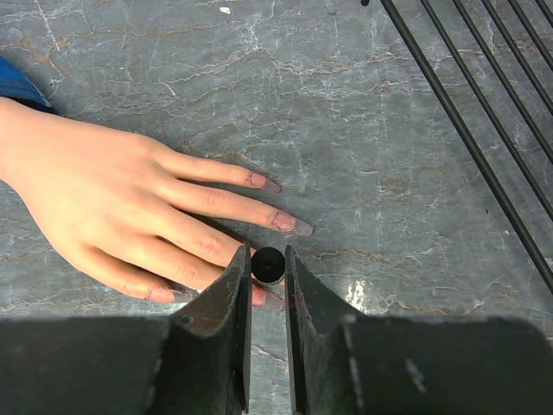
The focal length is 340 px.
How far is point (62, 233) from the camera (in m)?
0.187
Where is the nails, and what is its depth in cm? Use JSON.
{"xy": [289, 226], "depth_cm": 19.5}
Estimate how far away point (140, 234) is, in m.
0.181
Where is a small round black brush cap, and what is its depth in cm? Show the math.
Pixel: (270, 261)
Edge pixels: (268, 246), (268, 284)
Size in the image = 284 - 246 = 38 px
Real size: about 1.5 cm
Depth = focal length * real size / size in the image = 340 * 1.5 / 38 = 13.4 cm
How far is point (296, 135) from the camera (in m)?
0.210
